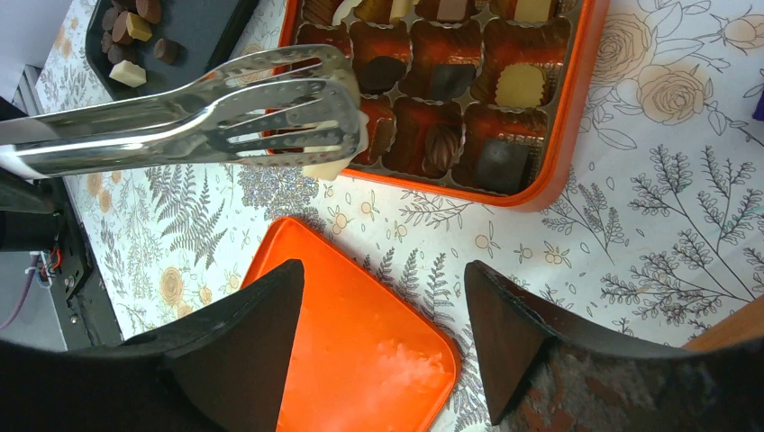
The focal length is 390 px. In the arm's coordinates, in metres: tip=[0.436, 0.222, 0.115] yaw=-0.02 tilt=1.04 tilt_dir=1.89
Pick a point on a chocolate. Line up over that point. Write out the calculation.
Chocolate: at (502, 166)
Where the gripper would land: (472, 260)
Offset right in the image ≈ 0.025 m
Offset up in the image ≈ 0.052 m
Image right, in the arm's axes = (cos(yaw), sin(yaw)) = (cos(-0.02), sin(-0.02)) = (1.000, -0.020)
Image up, in the arm's axes = (-sin(yaw), cos(yaw)) = (0.020, 1.000)
Move = offset right · image right + offset up · image up = 0.025 · (1.000, -0.020) + 0.052 · (0.020, 1.000) = (0.026, 0.051) m
New position = tip + move = (0.436, 0.222) + (0.026, 0.051) = (0.462, 0.273) m
Distance to move = √(0.026² + 0.051²) = 0.057 m
Lined up before the move (within 0.02 m)? 0.057 ≥ 0.02, so no
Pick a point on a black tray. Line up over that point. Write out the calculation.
Black tray: at (203, 22)
Where the gripper would land: (472, 260)
Offset right in the image ≈ -0.271 m
Offset up in the image ≈ 0.238 m
Image right, in the arm's axes = (cos(yaw), sin(yaw)) = (cos(-0.02), sin(-0.02)) = (1.000, -0.020)
Image up, in the arm's axes = (-sin(yaw), cos(yaw)) = (0.020, 1.000)
Move = offset right · image right + offset up · image up = -0.271 · (1.000, -0.020) + 0.238 · (0.020, 1.000) = (-0.266, 0.243) m
New position = tip + move = (0.436, 0.222) + (-0.266, 0.243) = (0.170, 0.465) m
Distance to move = √((-0.266)² + 0.243²) = 0.360 m
Lined up before the move (within 0.02 m)? 0.360 ≥ 0.02, so no
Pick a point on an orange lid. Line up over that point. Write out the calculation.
Orange lid: at (372, 373)
Where the gripper would land: (472, 260)
Offset right in the image ≈ -0.073 m
Offset up in the image ≈ -0.080 m
Image right, in the arm's axes = (cos(yaw), sin(yaw)) = (cos(-0.02), sin(-0.02)) = (1.000, -0.020)
Image up, in the arm's axes = (-sin(yaw), cos(yaw)) = (0.020, 1.000)
Move = offset right · image right + offset up · image up = -0.073 · (1.000, -0.020) + (-0.080) · (0.020, 1.000) = (-0.075, -0.079) m
New position = tip + move = (0.436, 0.222) + (-0.075, -0.079) = (0.361, 0.143) m
Distance to move = √((-0.075)² + (-0.079)²) = 0.109 m
Lined up before the move (within 0.02 m)? 0.109 ≥ 0.02, so no
